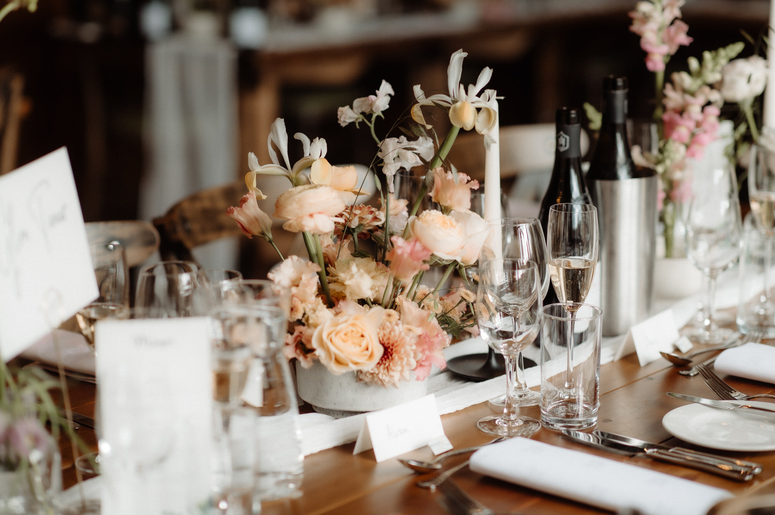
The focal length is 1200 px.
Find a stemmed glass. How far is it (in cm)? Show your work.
Location: (571, 264)
Endpoints: (569, 397), (572, 203)
Apparent span = √((572 − 569)² + (397 − 203)²) = 194 px
Actual span ≈ 23.5 cm
Distance from the camera = focal length × actual span ÷ apparent span = 1200 × 23.5 ÷ 194 = 145.4 cm
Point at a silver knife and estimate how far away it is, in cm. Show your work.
Location: (668, 455)
Endpoints: (562, 432), (755, 474)
Apparent span = √((755 − 562)² + (474 − 432)²) = 198 px
Actual span ≈ 19.6 cm
Distance from the camera = focal length × actual span ÷ apparent span = 1200 × 19.6 ÷ 198 = 118.8 cm
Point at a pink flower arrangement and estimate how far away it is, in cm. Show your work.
Location: (395, 257)
Endpoints: (355, 376), (455, 53)
Apparent span = √((455 − 355)² + (376 − 53)²) = 338 px
Actual span ≈ 35.5 cm
Distance from the camera = focal length × actual span ÷ apparent span = 1200 × 35.5 ÷ 338 = 126.0 cm
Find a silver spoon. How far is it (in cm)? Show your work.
Location: (441, 458)
Endpoints: (403, 465), (507, 438)
Apparent span = √((507 − 403)² + (465 − 438)²) = 107 px
Actual span ≈ 10.6 cm
Distance from the camera = focal length × actual span ÷ apparent span = 1200 × 10.6 ÷ 107 = 118.9 cm
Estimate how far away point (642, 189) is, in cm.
161.4
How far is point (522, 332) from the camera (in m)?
1.312
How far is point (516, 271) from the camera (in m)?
1.293
